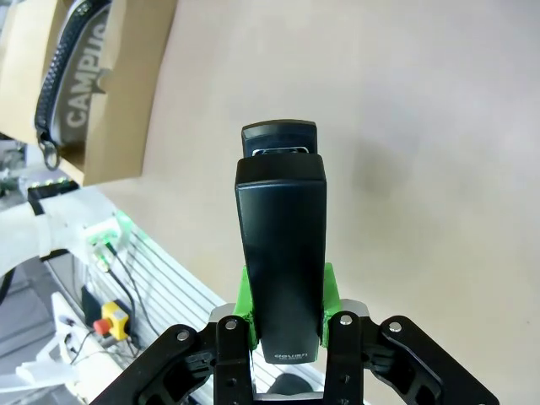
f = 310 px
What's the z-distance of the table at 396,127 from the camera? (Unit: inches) 8.7 inches
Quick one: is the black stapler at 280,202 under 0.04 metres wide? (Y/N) Y
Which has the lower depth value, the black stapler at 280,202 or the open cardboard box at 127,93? the black stapler
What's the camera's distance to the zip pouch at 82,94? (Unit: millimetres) 337 millimetres
